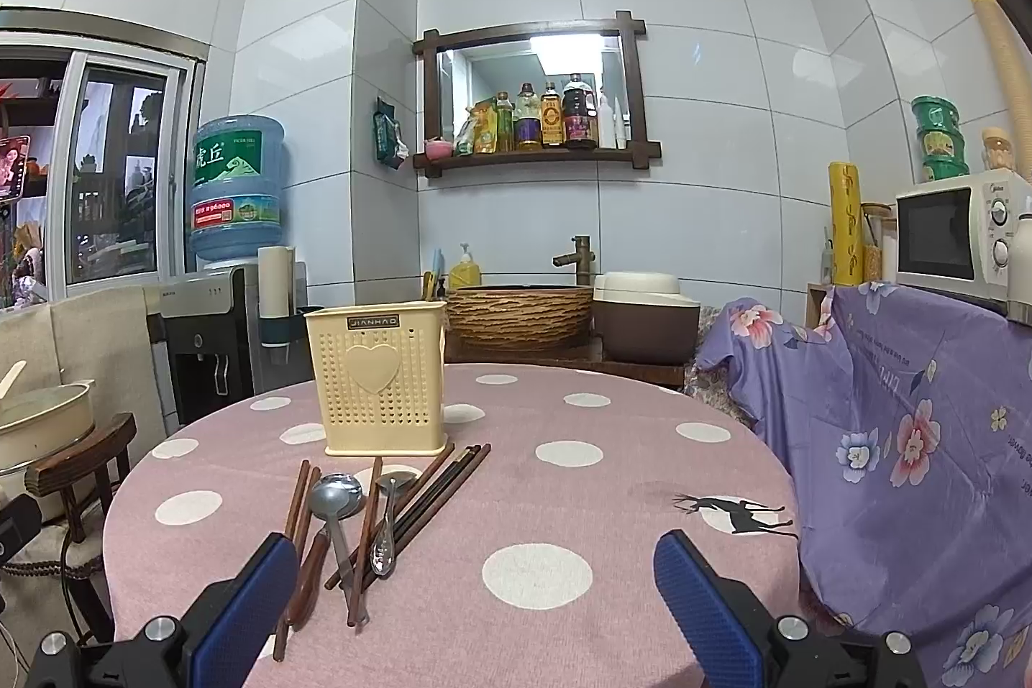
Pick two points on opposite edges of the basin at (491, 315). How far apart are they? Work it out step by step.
Real size ≈ 14.4 cm
Edge pixels: (519, 286), (519, 349)
Size in pixels = 349 - 286 = 63 px
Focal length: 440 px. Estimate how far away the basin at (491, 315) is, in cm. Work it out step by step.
Depth = focal length × real size / size in pixels = 440 × 14.4 / 63 = 100.6 cm
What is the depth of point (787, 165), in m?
0.96
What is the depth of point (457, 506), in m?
0.36
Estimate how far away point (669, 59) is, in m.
0.97
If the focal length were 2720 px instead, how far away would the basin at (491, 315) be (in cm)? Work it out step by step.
Depth = focal length × real size / size in pixels = 2720 × 14.4 / 63 = 621.7 cm
